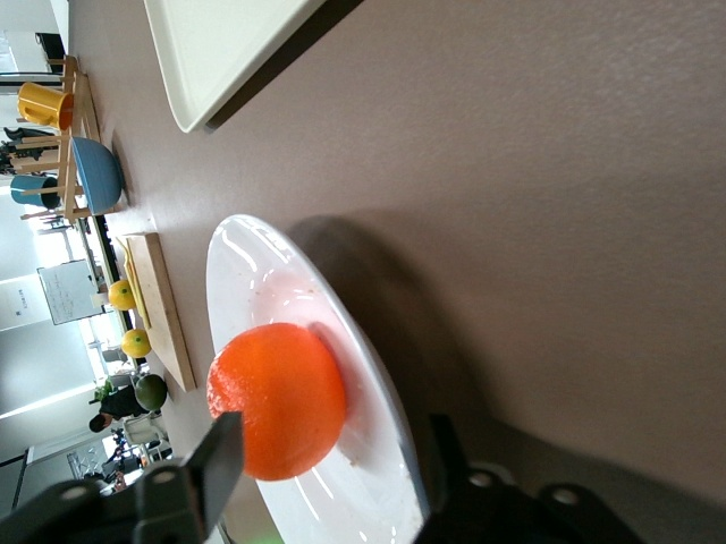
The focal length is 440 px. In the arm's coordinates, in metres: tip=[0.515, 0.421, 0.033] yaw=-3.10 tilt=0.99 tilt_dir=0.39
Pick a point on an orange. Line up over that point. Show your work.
Orange: at (276, 374)
Spot straight below the gripper: (408, 397)
Gap right in the image ≈ -0.045 m
Gap up in the image ≈ 0.003 m
Image right, in the arm's axes = (cos(yaw), sin(yaw)) = (cos(-3.10), sin(-3.10)) = (-0.999, -0.042)
Image up, in the arm's axes = (-sin(yaw), cos(yaw)) = (0.042, -0.999)
Move = gap right * image right + gap up * image up = -0.045 * (-0.999, -0.042) + 0.003 * (0.042, -0.999) = (0.045, -0.001) m
Goal = tip + move = (0.515, 0.421) + (0.045, -0.001) = (0.560, 0.420) m
Length of the move = sqrt(0.045^2 + (-0.001)^2) = 0.045 m
Already lined up (within 0.02 m)? 0.045 >= 0.02, so no
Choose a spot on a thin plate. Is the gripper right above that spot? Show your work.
Thin plate: at (212, 44)
Spot straight below the gripper: (408, 397)
Gap right in the image ≈ -0.185 m
Gap up in the image ≈ 0.145 m
Image right, in the arm's axes = (cos(yaw), sin(yaw)) = (cos(-3.10), sin(-3.10)) = (-0.999, -0.042)
Image up, in the arm's axes = (-sin(yaw), cos(yaw)) = (0.042, -0.999)
Move = gap right * image right + gap up * image up = -0.185 * (-0.999, -0.042) + 0.145 * (0.042, -0.999) = (0.191, -0.137) m
Goal = tip + move = (0.515, 0.421) + (0.191, -0.137) = (0.706, 0.284) m
Length of the move = sqrt(0.191^2 + (-0.137)^2) = 0.235 m
Lined up (within 0.02 m)? 0.235 >= 0.02, so no
